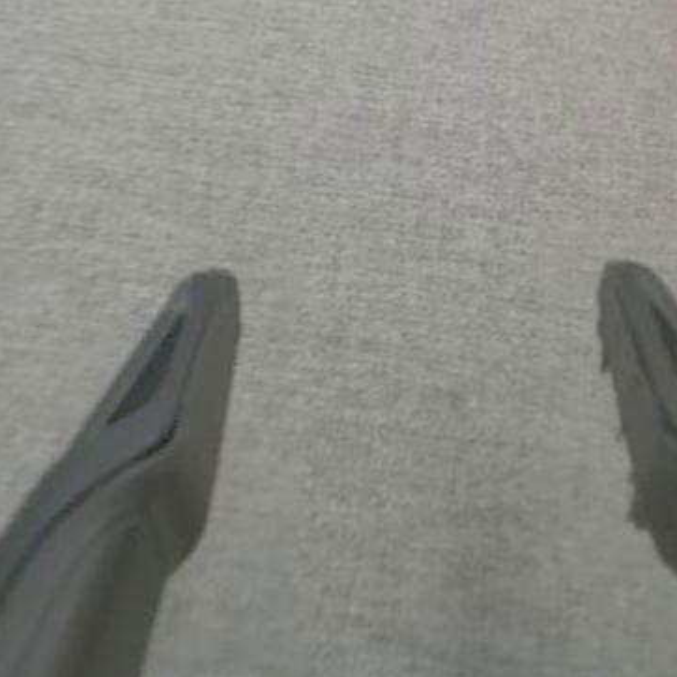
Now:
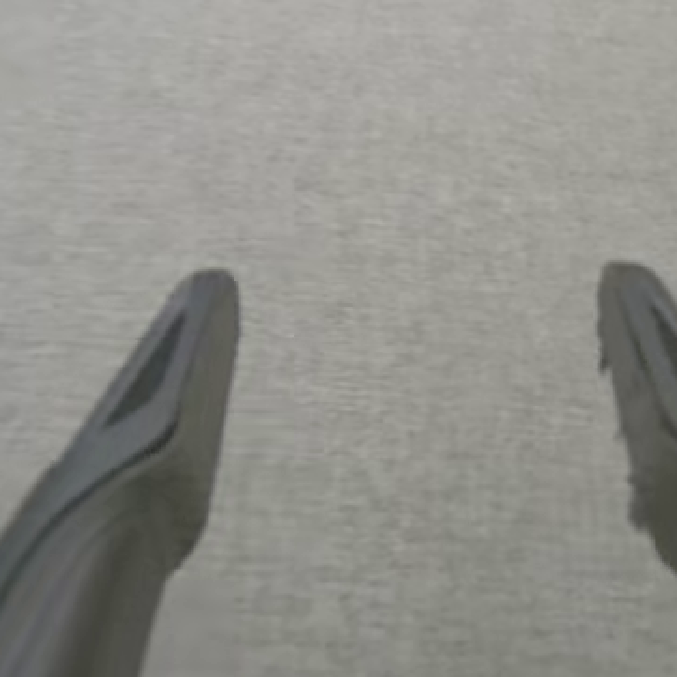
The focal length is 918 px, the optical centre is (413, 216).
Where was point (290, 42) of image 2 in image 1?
out of view
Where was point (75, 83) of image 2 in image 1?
out of view
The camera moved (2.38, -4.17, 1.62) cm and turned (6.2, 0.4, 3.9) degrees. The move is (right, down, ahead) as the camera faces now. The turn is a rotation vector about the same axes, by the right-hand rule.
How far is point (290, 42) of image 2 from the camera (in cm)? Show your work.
Same point in image 1: out of view, so can't triangulate
Depth by eye ≈ 25.6 cm
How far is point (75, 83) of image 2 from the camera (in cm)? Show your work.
Same point in image 1: out of view, so can't triangulate
Depth by eye ≈ 23.7 cm
